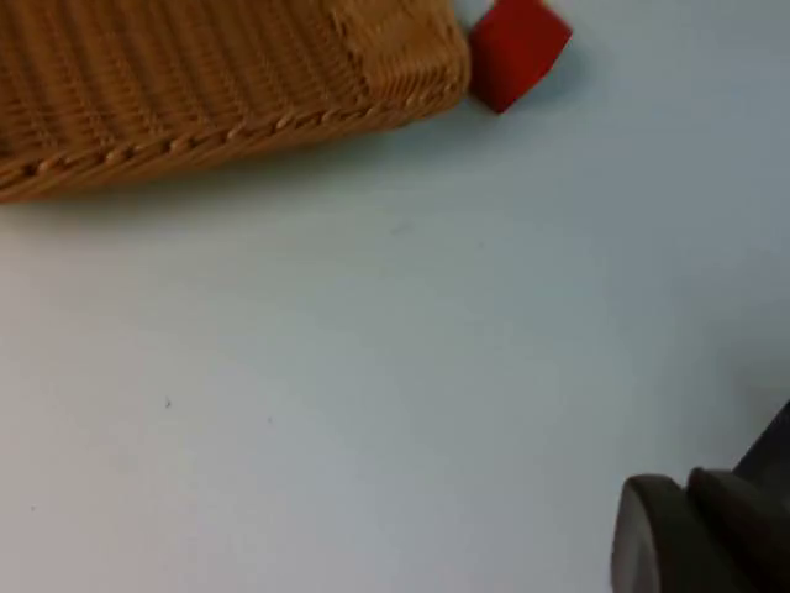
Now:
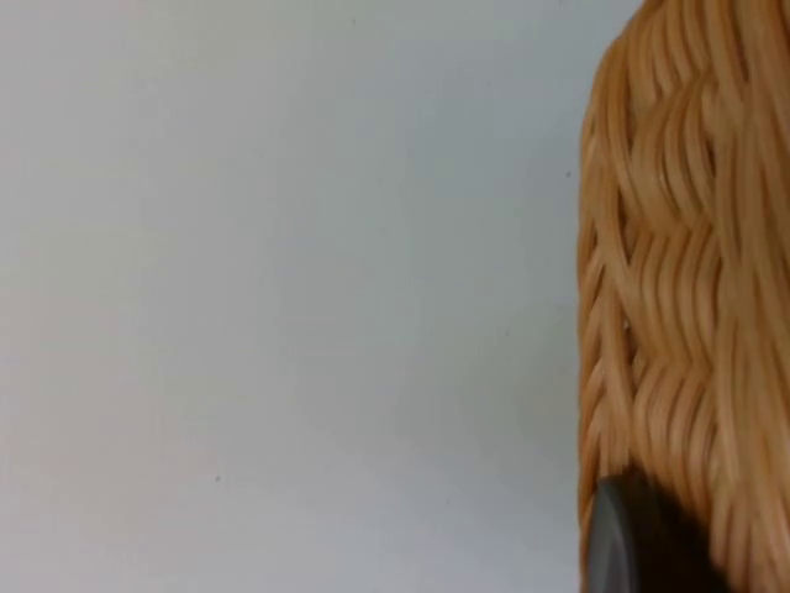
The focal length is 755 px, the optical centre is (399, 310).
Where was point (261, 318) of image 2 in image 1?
out of view
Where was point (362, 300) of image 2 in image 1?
out of view
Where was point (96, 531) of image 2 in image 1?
out of view
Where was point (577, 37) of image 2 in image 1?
out of view
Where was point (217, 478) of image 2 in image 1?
out of view
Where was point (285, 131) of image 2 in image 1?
out of view
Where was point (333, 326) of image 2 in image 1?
out of view
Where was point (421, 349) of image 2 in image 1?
out of view
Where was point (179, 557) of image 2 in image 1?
out of view
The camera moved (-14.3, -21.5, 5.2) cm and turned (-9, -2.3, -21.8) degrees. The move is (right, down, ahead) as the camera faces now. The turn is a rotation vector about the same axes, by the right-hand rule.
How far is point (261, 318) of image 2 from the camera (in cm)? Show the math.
In image 1: out of view, so can't triangulate
Depth by eye ≈ 24.7 cm
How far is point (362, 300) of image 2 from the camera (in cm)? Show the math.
In image 1: out of view, so can't triangulate
Depth by eye ≈ 26.2 cm
